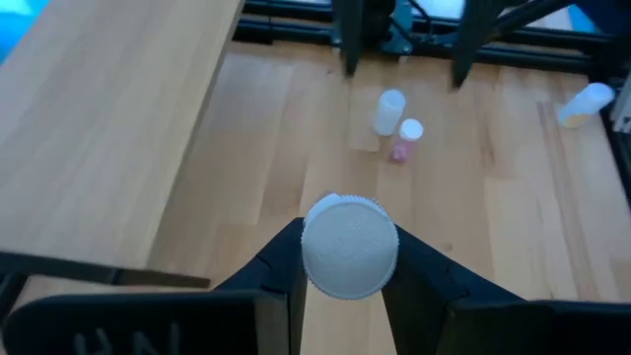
Report the depth value at the cap near (308, 258).
The cap near (308, 258) sits about 8.2 centimeters away.

Report the depth value at the shelf near (99, 108).
The shelf near (99, 108) sits about 27.8 centimeters away.

Report the depth value at the spot at (221, 152).
The spot at (221, 152) sits about 42.8 centimeters away.

